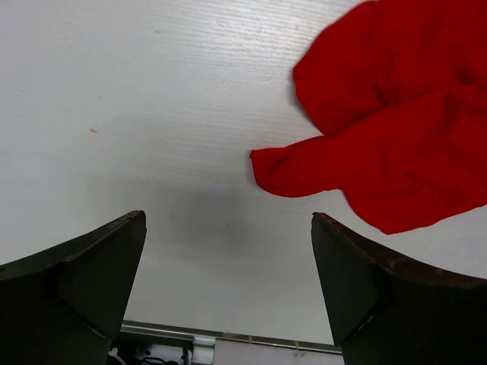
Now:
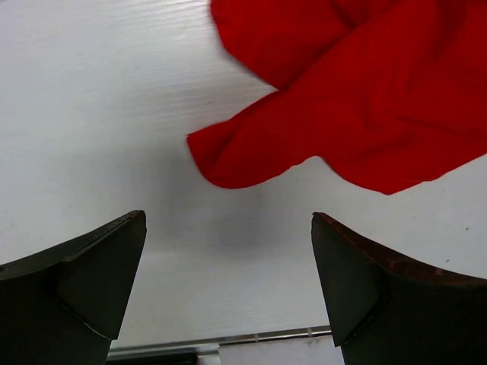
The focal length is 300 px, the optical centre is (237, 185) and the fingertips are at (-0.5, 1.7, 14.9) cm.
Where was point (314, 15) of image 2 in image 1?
[361, 92]
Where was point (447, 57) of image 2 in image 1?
[445, 140]
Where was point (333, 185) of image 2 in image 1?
[346, 217]
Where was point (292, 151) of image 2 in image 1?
[325, 180]
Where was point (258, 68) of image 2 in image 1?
[315, 117]
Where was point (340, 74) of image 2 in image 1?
[371, 134]
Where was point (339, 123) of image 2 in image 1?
[363, 168]
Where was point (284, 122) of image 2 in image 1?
[325, 158]
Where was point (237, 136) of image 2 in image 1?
[289, 160]
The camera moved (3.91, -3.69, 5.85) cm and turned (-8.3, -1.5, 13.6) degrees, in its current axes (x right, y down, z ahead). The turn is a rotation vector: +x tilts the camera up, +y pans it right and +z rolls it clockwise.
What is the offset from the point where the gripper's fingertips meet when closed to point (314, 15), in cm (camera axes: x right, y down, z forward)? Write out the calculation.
In image 1: (361, 92)
Lens distortion: small
Without the rotation = (361, 92) rotated by (8.3, 1.5, -13.6) degrees = (346, 10)
Parallax in x = 346 - 314 = 32 px
Pixels from centre = 346 - 237 = 109 px
Depth = (focal length · move right - pixels from centre · move ahead) / parallax = (300 · 3.91 - 109 · 5.85) / 32 = (1173 - 637.65) / 32 = 535.35 / 32 = 16.7 cm
Right of the camera = (x - centre x) · depth / focal length = (314 - 237) · 16.7 / 300 = 4.3 cm
Down from the camera = (y - centre y) · depth / focal length = (15 - 185) · 16.7 / 300 = -9.5 cm
From the fingertips = (right, down, depth) - fingertips = (4.3, -9.5, 16.7) - (-0.5, 1.7, 14.9) = (4.8, -11.2, 1.8) cm
Is that point where the fingertips would close? no
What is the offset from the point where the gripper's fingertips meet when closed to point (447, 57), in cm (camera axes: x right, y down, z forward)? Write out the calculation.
In image 1: (445, 140)
Lens distortion: small
Without the rotation = (445, 140) rotated by (8.3, 1.5, -13.6) degrees = (444, 41)
Parallax in y = 41 - 57 = -16 px
Pixels from centre = 41 - 185 = -144 px
Depth = (focal length · move down - pixels from centre · move ahead) / parallax = (300 · (-3.69) - (-144) · 5.85) / (-16) = (-1107 - (-842.4)) / (-16) = -264.6 / (-16) = 16.5 cm
Right of the camera ≈ 11.7 cm
Down from the camera ≈ -7.2 cm
From the fingertips = (right, down, depth) - fingertips = (11.7, -7.2, 16.5) - (-0.5, 1.7, 14.9) = (12.2, -8.9, 1.6) cm
Is that point where the fingertips would close? no
